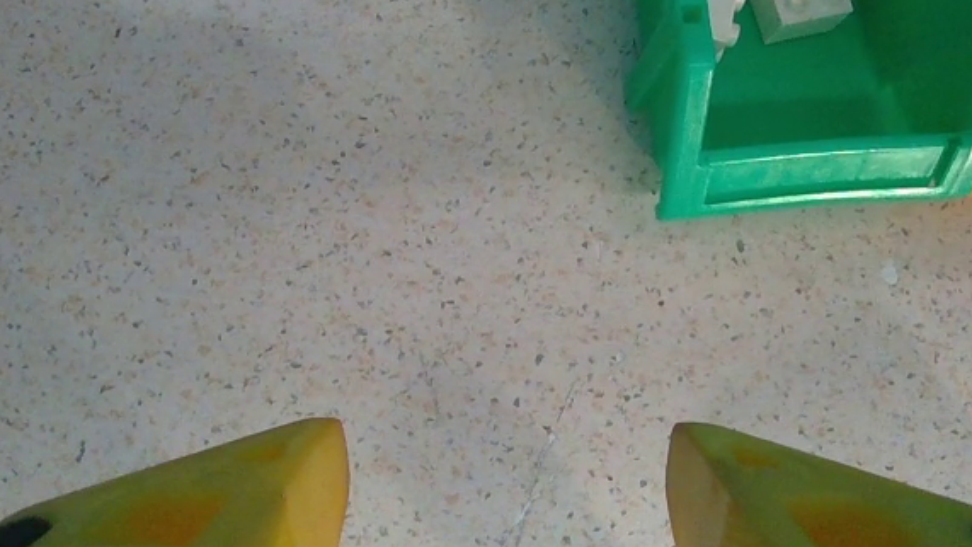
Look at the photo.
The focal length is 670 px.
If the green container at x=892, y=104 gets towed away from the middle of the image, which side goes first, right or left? right
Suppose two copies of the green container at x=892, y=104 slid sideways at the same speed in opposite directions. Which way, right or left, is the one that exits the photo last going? left
